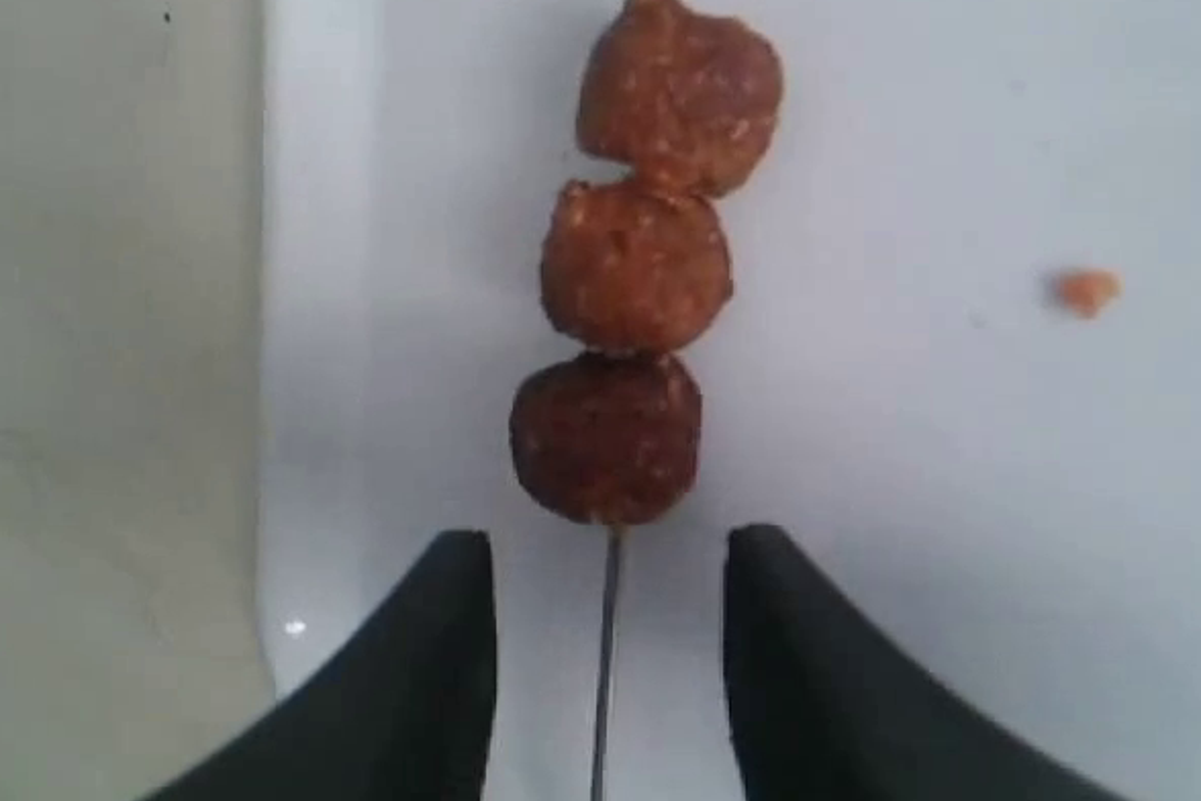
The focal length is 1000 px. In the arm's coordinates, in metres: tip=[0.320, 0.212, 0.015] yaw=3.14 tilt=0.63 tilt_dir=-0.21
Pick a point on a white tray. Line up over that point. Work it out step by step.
White tray: at (1018, 50)
Spot straight below the gripper: (723, 523)
Gap right in the picture ~ 0.032 m
Gap up in the picture ~ 0.065 m
Picture right, in the arm's axes = (cos(yaw), sin(yaw)) = (cos(3.14), sin(3.14)) = (-1.000, 0.002)
Picture up, in the arm's axes = (-sin(yaw), cos(yaw)) = (-0.002, -1.000)
Move = gap right * picture right + gap up * picture up = 0.032 * (-1.000, 0.002) + 0.065 * (-0.002, -1.000) = (-0.032, -0.065) m
Target = tip + move = (0.320, 0.212) + (-0.032, -0.065) = (0.288, 0.147) m
Distance to move = sqrt((-0.032)**2 + (-0.065)**2) = 0.072 m
Already lined up (within 0.02 m)? 0.072 >= 0.02, so no
